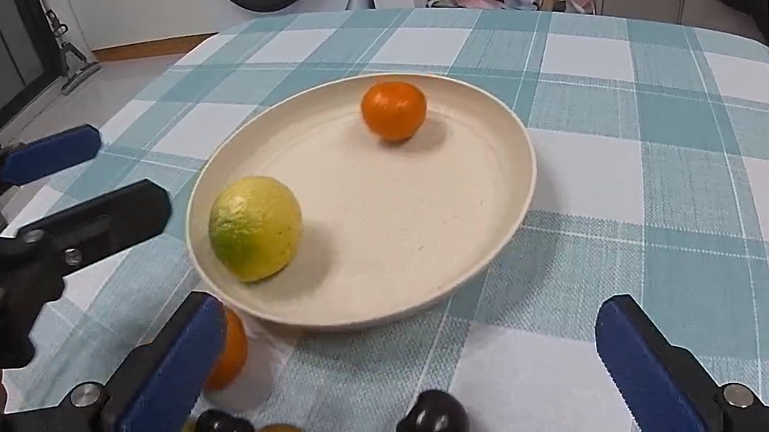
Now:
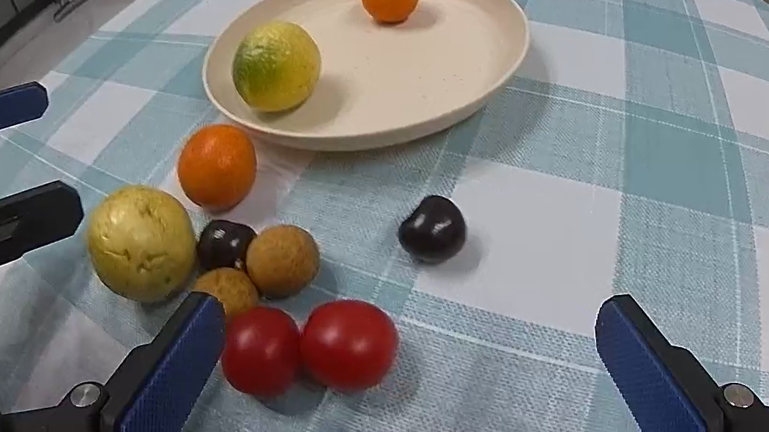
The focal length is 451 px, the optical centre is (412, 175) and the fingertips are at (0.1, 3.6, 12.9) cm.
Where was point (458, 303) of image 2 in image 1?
out of view
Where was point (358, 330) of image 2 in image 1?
out of view
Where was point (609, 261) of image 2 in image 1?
out of view
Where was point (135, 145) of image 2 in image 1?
[127, 295]
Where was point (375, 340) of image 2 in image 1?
out of view
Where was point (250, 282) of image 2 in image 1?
out of view
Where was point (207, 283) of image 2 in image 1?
out of view
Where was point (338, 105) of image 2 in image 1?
[328, 263]
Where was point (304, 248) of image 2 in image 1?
out of view
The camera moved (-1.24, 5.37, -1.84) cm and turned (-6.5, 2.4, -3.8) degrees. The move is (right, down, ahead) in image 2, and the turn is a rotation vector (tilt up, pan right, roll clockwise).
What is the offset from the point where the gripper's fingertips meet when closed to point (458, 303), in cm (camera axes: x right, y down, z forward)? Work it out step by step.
In image 1: out of view, so can't triangulate
Depth by eye ≈ 16.6 cm
Right of the camera ≈ 1.8 cm
Down from the camera ≈ 4.9 cm
Offset = (right, down, depth) − fingertips = (1.8, 4.9, 16.6) − (0.1, 3.6, 12.9) = (1.7, 1.3, 3.7) cm
If I closed now, would that point be between the fingertips? no
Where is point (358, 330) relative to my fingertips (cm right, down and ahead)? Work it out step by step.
In image 1: out of view, so can't triangulate
Depth by eye ≈ 13.3 cm
Right of the camera ≈ -1.6 cm
Down from the camera ≈ 4.8 cm
Offset = (right, down, depth) − fingertips = (-1.6, 4.8, 13.3) − (0.1, 3.6, 12.9) = (-1.7, 1.2, 0.4) cm
If I closed now, would that point be between the fingertips? maybe
